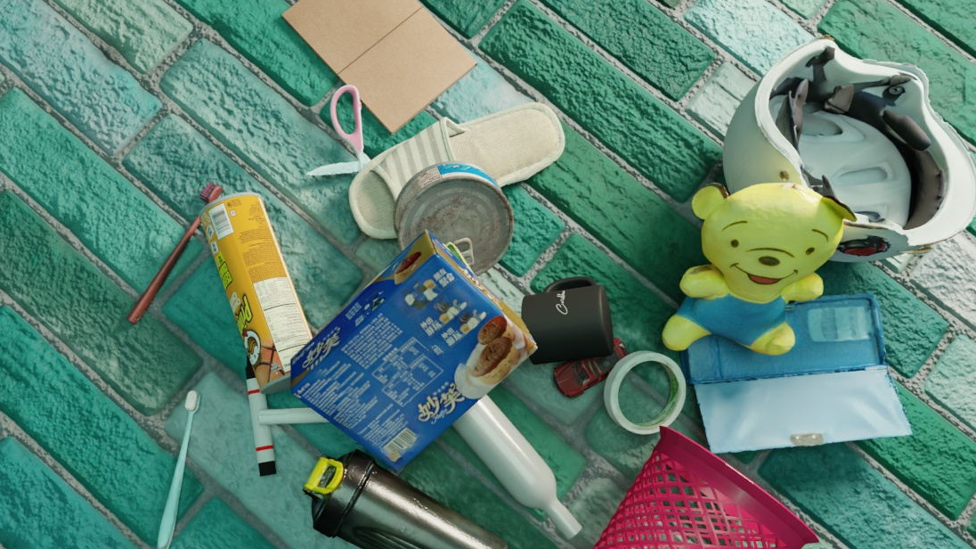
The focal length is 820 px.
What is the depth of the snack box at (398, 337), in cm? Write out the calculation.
Edge pixels: (327, 422), (477, 278)
Actual size across the view ≈ 21.3 cm
Apparent size = sqrt((477 - 327)^2 + (422 - 278)^2) = 208 px
Depth = focal length * actual size / apparent size = 820 * 21.3 / 208 = 84.0 cm
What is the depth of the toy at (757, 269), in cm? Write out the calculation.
Edge pixels: (664, 343), (851, 211)
Actual size across the view ≈ 23.7 cm
Apparent size = sqrt((851 - 664)^2 + (343 - 211)^2) = 229 px
Depth = focal length * actual size / apparent size = 820 * 23.7 / 229 = 84.9 cm
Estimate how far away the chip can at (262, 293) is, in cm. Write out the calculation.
Edge pixels: (221, 196), (287, 387)
Actual size across the view ≈ 22.7 cm
Apparent size = sqrt((287 - 221)^2 + (387 - 196)^2) = 202 px
Depth = focal length * actual size / apparent size = 820 * 22.7 / 202 = 92.1 cm
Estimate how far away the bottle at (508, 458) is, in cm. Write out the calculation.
Edge pixels: (468, 409), (576, 534)
Actual size across the view ≈ 18.1 cm
Apparent size = sqrt((576 - 468)^2 + (534 - 409)^2) = 165 px
Depth = focal length * actual size / apparent size = 820 * 18.1 / 165 = 90.0 cm
